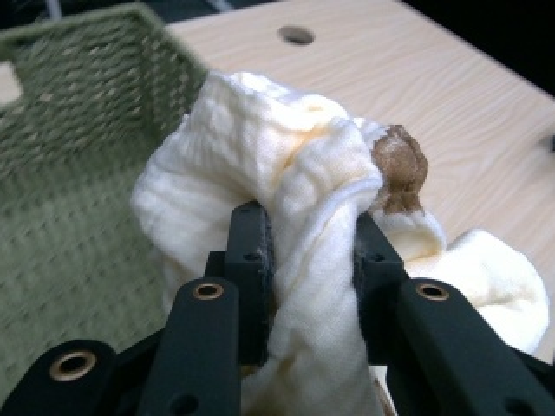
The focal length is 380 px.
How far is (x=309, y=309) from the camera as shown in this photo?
0.254 feet

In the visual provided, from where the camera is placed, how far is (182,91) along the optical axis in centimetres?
26.0

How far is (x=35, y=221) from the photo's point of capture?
0.276 m

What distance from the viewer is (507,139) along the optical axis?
0.456 metres

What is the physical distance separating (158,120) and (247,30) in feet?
0.824

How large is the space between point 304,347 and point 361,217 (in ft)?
0.120

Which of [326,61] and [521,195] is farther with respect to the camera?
[326,61]

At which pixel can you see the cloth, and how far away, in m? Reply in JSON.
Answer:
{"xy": [287, 174], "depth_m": 0.098}

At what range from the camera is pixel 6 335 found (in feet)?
0.748

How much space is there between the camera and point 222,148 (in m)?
0.114

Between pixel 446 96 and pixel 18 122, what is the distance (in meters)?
0.469

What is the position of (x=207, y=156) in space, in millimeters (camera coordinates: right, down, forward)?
(-23, -16, 121)

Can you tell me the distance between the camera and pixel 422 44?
1.844ft

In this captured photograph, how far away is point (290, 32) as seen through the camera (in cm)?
52.6

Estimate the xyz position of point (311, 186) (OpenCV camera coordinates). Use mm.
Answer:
(8, -5, 93)

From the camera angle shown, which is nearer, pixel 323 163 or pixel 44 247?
pixel 323 163

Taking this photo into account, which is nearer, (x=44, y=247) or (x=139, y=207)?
(x=139, y=207)

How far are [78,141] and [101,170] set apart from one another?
0.032 m
